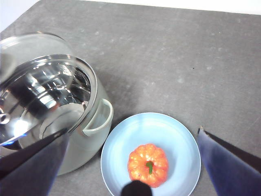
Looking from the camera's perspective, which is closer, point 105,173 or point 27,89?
point 105,173

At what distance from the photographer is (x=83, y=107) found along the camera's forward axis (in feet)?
1.54

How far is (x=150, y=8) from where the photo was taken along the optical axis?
72.2 centimetres

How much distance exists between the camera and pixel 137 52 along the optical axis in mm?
588

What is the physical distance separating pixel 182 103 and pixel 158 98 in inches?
2.47

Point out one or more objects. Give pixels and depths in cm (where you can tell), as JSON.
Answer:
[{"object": "lid", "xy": [24, 53]}, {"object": "pumpkin", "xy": [147, 164], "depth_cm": 32.8}]

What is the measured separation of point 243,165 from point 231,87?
0.43 metres

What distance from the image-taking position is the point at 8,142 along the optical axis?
323 millimetres

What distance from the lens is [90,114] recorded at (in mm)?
325

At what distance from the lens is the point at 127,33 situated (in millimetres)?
648

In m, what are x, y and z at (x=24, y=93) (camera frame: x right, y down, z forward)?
(-0.245, -0.009, 0.415)

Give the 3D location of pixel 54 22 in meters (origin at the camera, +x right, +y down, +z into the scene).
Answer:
(-0.328, -0.309, 0.764)

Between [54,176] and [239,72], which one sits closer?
[54,176]

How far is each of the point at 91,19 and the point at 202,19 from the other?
1.369 ft

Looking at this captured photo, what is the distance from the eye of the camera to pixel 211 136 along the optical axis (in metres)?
0.12

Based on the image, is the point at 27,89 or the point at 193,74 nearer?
the point at 27,89

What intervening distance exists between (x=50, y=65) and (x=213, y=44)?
1.501 ft

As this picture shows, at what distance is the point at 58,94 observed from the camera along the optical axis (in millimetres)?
462
